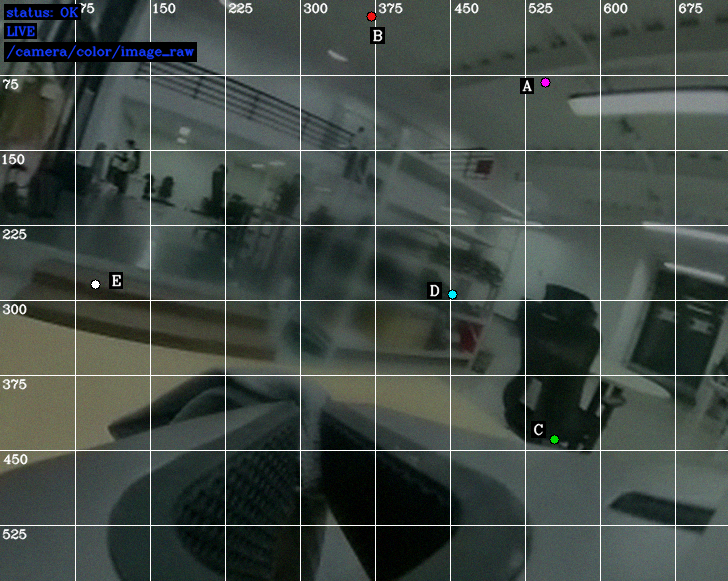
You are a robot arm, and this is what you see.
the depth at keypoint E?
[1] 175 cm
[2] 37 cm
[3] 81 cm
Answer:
1
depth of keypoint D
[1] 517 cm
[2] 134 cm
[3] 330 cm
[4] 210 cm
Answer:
3
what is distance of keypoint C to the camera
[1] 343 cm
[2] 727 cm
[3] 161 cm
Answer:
3
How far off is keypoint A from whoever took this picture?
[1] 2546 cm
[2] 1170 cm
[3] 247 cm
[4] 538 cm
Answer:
3
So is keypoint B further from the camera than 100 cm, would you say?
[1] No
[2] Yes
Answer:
2
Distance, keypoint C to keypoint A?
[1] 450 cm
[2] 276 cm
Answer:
2
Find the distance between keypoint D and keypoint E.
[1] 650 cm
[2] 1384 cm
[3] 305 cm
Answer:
3
